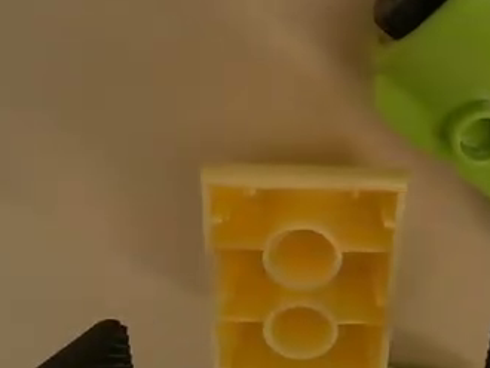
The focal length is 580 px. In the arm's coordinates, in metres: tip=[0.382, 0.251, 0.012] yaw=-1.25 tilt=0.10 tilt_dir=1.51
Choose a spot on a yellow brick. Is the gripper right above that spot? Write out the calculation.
Yellow brick: pixel (302, 287)
Going straight down, the gripper lands at: (315, 315)
Gap right in the picture ≈ -0.003 m
Gap up in the picture ≈ 0.005 m
Picture right, in the arm's axes = (cos(yaw), sin(yaw)) = (cos(-1.25), sin(-1.25)) = (0.315, -0.949)
Picture up, in the arm's axes = (-sin(yaw), cos(yaw)) = (0.949, 0.315)
Move = gap right × picture right + gap up × picture up = -0.003 × (0.315, -0.949) + 0.005 × (0.949, 0.315) = (0.004, 0.004) m
Target = tip + move = (0.382, 0.251) + (0.004, 0.004) = (0.386, 0.255) m
Distance to move = √(0.004² + 0.004²) = 0.006 m
Lined up (within 0.02 m)? 0.006 < 0.02, so yes
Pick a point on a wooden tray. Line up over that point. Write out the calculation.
Wooden tray: pixel (14, 74)
Going straight down, the gripper lands at: (315, 315)
Gap right in the picture ≈ -0.059 m
Gap up in the picture ≈ 0.037 m
Picture right, in the arm's axes = (cos(yaw), sin(yaw)) = (cos(-1.25), sin(-1.25)) = (0.315, -0.949)
Picture up, in the arm's axes = (-sin(yaw), cos(yaw)) = (0.949, 0.315)
Move = gap right × picture right + gap up × picture up = -0.059 × (0.315, -0.949) + 0.037 × (0.949, 0.315) = (0.017, 0.068) m
Target = tip + move = (0.382, 0.251) + (0.017, 0.068) = (0.399, 0.319) m
Distance to move = √(0.017² + 0.068²) = 0.070 m
Already lined up (within 0.02 m)? 0.070 ≥ 0.02, so no
